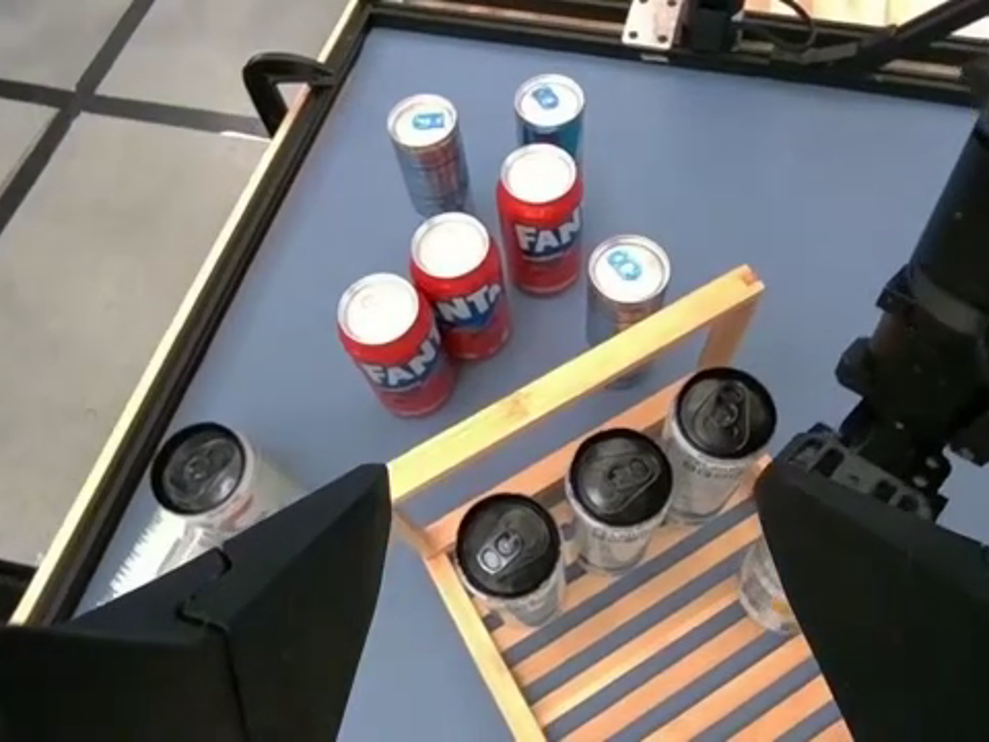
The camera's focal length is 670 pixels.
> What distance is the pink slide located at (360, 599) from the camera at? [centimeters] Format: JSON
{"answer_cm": null}
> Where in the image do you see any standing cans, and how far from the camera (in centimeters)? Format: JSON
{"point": [623, 485], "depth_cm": 34.5}
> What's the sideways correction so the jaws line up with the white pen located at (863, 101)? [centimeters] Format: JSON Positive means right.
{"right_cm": null}
